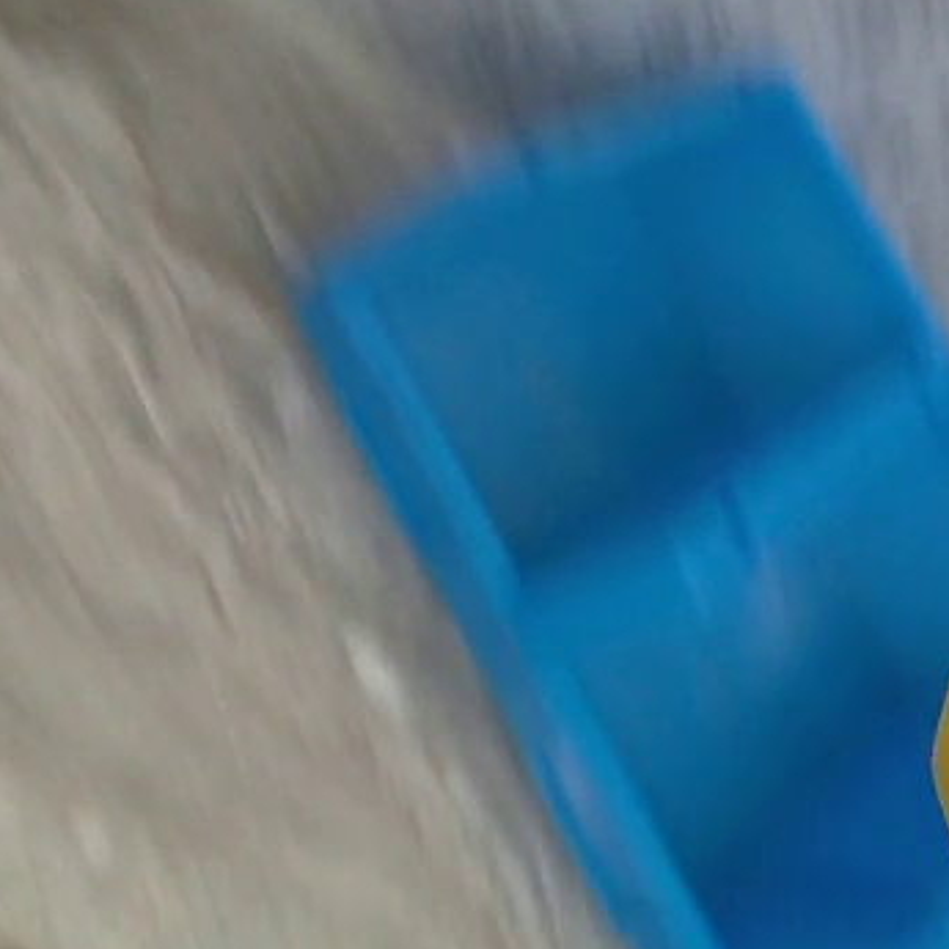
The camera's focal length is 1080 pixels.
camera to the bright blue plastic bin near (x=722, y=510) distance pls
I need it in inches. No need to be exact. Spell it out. fifteen inches
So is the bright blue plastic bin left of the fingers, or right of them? right
